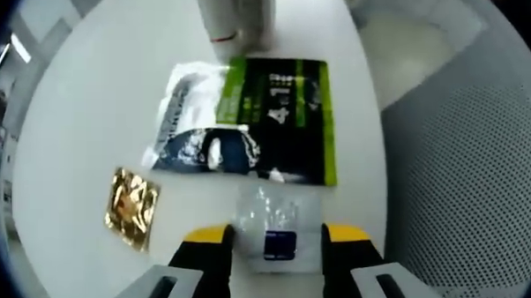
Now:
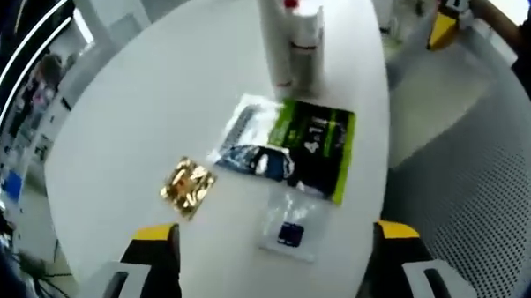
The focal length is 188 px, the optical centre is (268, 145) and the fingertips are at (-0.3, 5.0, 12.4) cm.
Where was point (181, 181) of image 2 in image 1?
[121, 202]
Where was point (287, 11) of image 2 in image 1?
out of view
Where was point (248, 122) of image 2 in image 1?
[185, 98]
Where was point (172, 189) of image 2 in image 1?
[115, 215]
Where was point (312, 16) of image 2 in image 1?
out of view
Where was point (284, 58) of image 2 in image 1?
[224, 2]
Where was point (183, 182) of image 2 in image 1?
[123, 202]
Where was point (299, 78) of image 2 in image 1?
[247, 26]
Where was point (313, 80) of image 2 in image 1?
[265, 29]
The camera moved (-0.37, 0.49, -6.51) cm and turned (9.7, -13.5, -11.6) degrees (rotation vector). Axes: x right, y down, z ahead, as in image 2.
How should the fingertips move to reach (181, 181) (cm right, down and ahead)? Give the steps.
Match in image 1: (121, 202)
Lens distortion: large, but it has little effect on this depth
With the camera's turn undone = (121, 202) rotated by (-9.7, 13.5, 11.6) degrees = (167, 203)
Shift in y = 203 - 181 = 22 px
Pixels from centre = 203 - 145 = 58 px
Depth = (focal length * move down - pixels from centre * move ahead) / shift = (188 * 0.49 - 58 * (-6.51)) / 22 = (92.12 - (-377.58)) / 22 = 469.7 / 22 = 21.3 cm
Right of the camera ≈ -10.8 cm
Down from the camera ≈ 4.5 cm
Offset = (right, down, depth) - fingertips = (-10.8, 4.5, 21.3) - (-0.3, 5.0, 12.4) = (-10.5, -0.5, 8.9) cm
Is that point where the fingertips would close? no
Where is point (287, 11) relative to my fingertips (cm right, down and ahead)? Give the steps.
Match in image 1: out of view, so can't triangulate
Depth ≈ 16.7 cm
Right of the camera ≈ 2.0 cm
Down from the camera ≈ -14.8 cm
Offset = (right, down, depth) - fingertips = (2.0, -14.8, 16.7) - (-0.3, 5.0, 12.4) = (2.3, -19.8, 4.3) cm
Is that point where the fingertips would close? no
